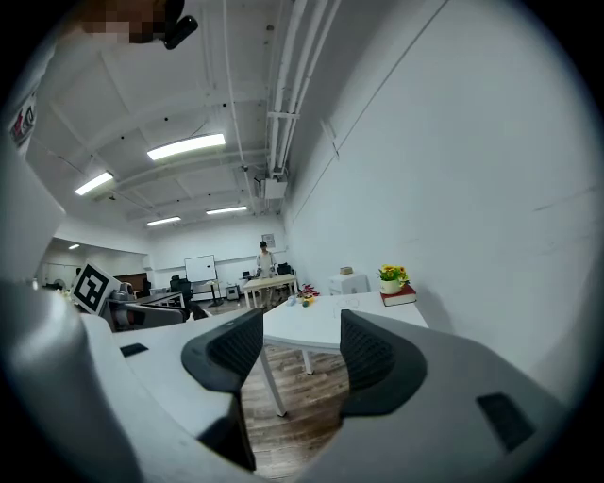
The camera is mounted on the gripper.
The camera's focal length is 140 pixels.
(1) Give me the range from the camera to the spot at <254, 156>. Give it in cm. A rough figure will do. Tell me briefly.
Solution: Seen from the camera, the spot at <254, 156> lies at a depth of 292 cm.
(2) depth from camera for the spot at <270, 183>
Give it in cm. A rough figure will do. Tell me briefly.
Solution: The distance between the lens and the spot at <270, 183> is 318 cm.
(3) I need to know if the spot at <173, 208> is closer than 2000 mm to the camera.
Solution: no
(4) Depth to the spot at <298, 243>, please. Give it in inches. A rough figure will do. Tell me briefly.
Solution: The distance between the lens and the spot at <298, 243> is 152 in.
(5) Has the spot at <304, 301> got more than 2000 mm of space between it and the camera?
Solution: no
